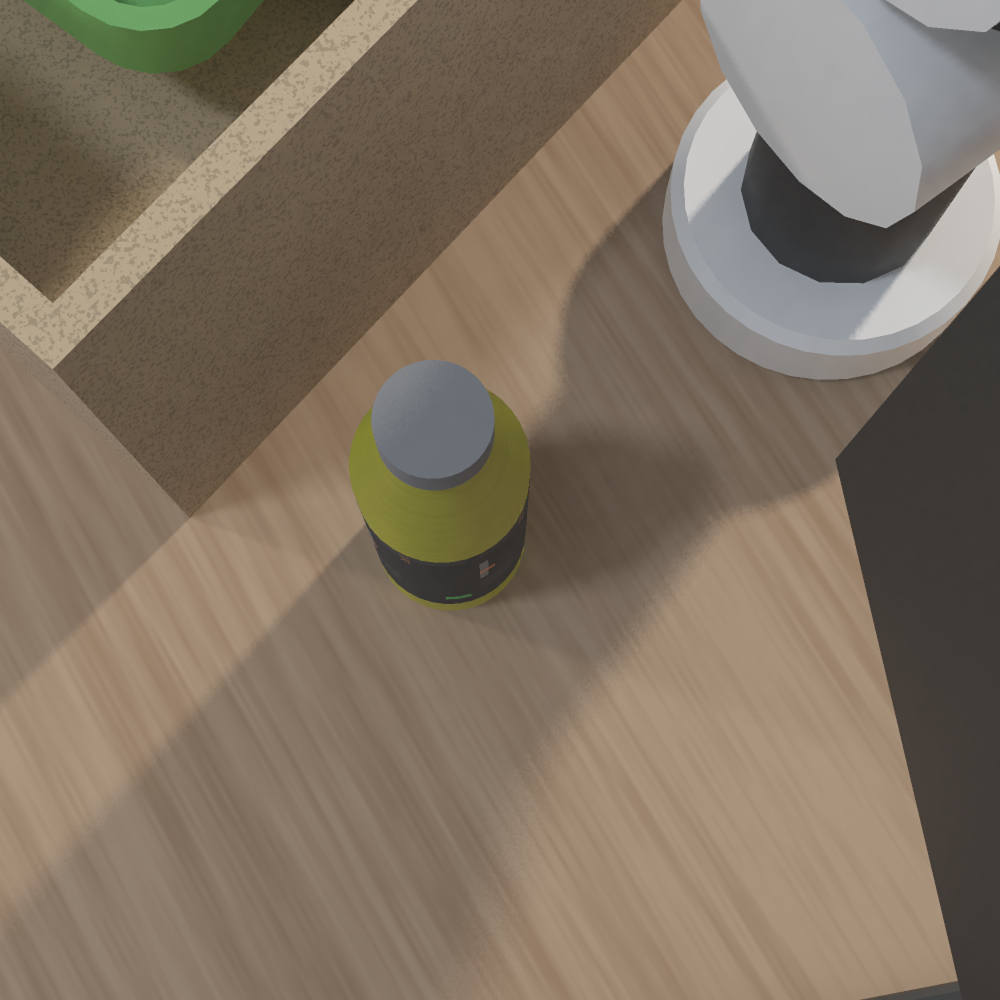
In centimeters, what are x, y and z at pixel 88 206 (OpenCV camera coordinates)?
(-14.3, -10.2, 56.1)

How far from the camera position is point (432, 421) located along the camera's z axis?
39.2cm

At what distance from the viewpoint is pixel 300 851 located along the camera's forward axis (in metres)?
0.517

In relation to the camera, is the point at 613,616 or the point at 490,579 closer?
the point at 490,579

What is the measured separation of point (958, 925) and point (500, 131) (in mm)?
281

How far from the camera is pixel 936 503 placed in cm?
33.8

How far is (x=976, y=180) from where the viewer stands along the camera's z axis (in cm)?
52.9

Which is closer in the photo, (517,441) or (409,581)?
(517,441)

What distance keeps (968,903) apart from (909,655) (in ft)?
0.189

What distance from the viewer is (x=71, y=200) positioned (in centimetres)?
56.2

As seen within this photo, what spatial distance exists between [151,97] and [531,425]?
179 millimetres

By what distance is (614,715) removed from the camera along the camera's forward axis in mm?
526

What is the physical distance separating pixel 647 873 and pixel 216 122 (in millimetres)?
297

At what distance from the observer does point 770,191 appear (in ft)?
1.615

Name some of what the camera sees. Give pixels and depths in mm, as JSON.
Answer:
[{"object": "bottle", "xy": [442, 485], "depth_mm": 397}]

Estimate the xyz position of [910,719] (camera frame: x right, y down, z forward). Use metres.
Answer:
(0.099, 0.053, 0.388)

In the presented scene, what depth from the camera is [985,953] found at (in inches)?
14.21

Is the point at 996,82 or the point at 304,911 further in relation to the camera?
the point at 304,911
